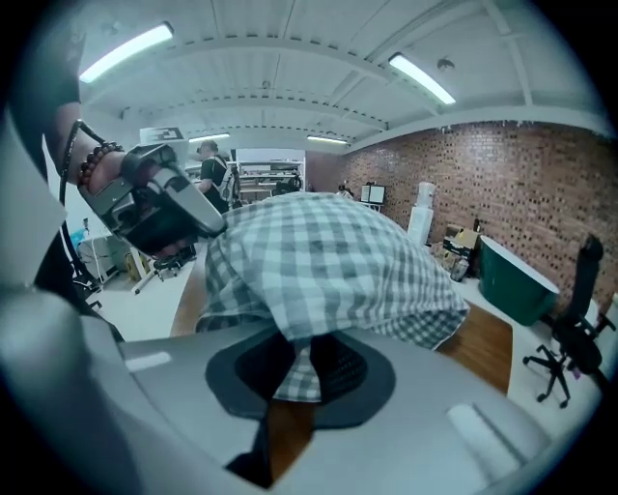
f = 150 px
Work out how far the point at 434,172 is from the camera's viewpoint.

2.17 m

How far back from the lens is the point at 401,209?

3.05 m

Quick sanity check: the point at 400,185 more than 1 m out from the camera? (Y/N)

Y

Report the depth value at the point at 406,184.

2.84 m

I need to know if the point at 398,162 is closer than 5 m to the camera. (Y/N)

Y

